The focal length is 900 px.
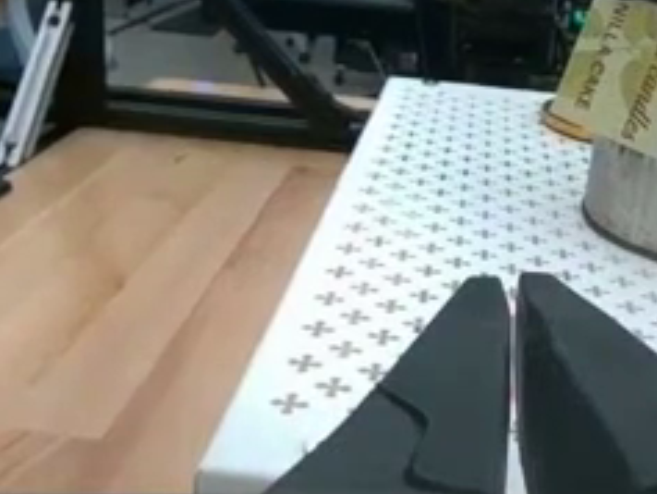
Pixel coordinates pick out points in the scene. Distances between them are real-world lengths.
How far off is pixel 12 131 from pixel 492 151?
0.481 metres

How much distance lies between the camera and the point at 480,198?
0.310m

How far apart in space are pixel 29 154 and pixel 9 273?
199 millimetres

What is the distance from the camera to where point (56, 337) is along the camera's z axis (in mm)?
493

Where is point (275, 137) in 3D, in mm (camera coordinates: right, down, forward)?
(-44, -97, 790)

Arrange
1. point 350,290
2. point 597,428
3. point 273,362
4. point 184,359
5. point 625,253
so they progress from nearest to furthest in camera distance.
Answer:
point 597,428
point 273,362
point 350,290
point 625,253
point 184,359

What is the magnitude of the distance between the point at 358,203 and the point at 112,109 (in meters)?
0.558

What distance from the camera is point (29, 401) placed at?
1.441ft

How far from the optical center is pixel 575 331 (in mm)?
86

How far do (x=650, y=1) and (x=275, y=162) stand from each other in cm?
53.6

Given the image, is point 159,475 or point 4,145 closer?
point 159,475

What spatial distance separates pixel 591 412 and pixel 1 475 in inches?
14.39

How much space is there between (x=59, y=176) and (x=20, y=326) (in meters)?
0.225

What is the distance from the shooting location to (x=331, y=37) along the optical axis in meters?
1.164

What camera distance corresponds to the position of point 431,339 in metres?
0.086

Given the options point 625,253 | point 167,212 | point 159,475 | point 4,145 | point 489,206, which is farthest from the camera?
point 4,145

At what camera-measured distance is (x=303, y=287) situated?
0.245m

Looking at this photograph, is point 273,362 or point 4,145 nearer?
point 273,362

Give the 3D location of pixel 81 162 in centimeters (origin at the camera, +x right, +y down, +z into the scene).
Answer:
(-19.3, -6.9, 73.4)

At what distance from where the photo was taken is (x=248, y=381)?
0.667ft

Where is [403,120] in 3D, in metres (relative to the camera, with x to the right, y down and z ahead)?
(0.034, -0.057, 0.396)

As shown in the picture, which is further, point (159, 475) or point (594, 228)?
point (159, 475)

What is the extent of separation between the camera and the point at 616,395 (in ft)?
0.237
